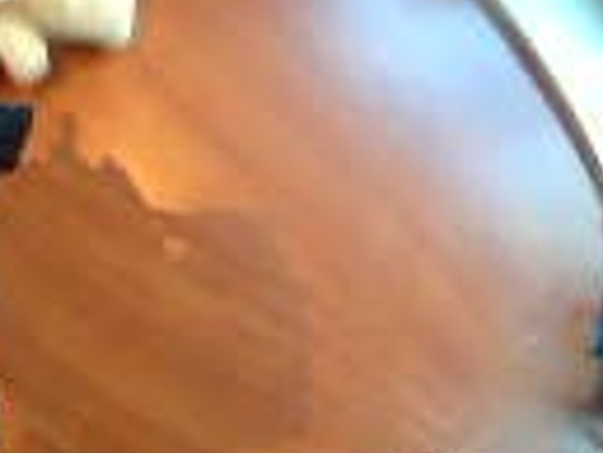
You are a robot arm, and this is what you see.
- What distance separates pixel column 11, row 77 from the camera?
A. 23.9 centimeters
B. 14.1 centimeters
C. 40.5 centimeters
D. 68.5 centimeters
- B. 14.1 centimeters
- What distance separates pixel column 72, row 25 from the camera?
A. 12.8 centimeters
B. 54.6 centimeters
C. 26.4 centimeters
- A. 12.8 centimeters
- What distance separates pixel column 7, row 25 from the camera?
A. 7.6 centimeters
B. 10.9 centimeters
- B. 10.9 centimeters
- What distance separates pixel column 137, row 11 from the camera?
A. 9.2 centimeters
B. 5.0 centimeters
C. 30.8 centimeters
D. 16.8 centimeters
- D. 16.8 centimeters
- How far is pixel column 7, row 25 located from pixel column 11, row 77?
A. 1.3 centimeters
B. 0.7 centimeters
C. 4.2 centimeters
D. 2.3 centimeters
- C. 4.2 centimeters
